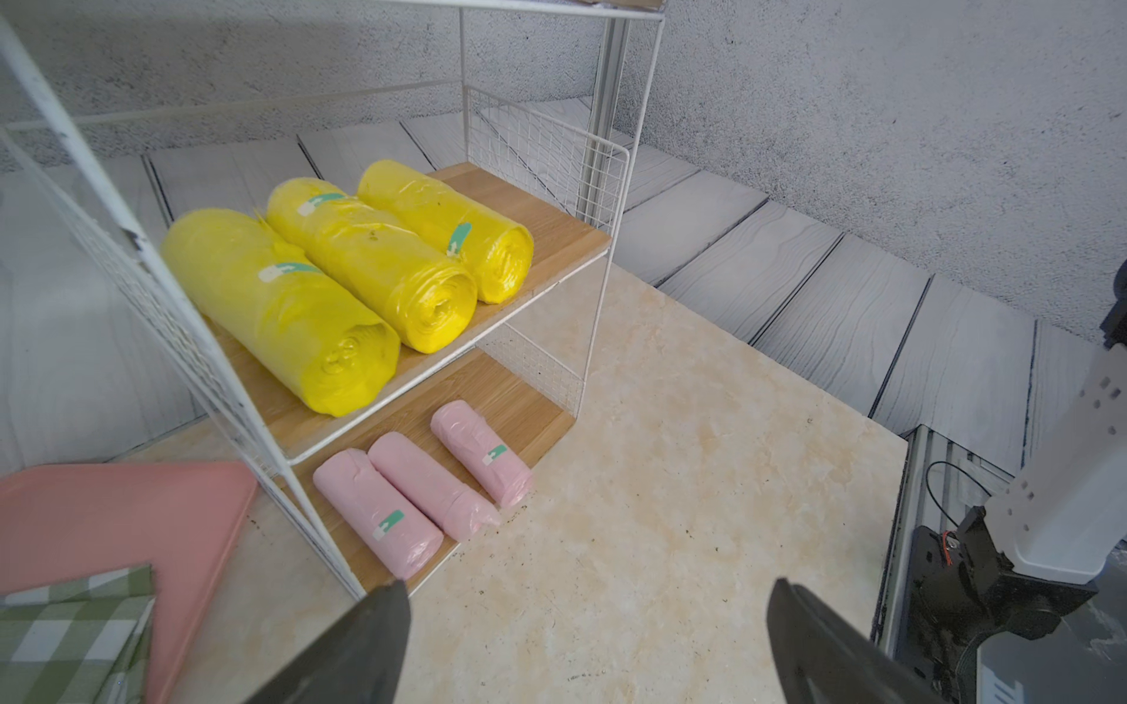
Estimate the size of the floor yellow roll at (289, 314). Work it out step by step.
Real size: about 13.7 cm
Endpoints: (178, 218), (378, 391)
Size in the image = sqrt((378 - 178)^2 + (391 - 218)^2) = 264 px
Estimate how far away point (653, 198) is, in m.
0.746
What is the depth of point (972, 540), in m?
0.380
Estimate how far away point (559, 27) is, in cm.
58.9
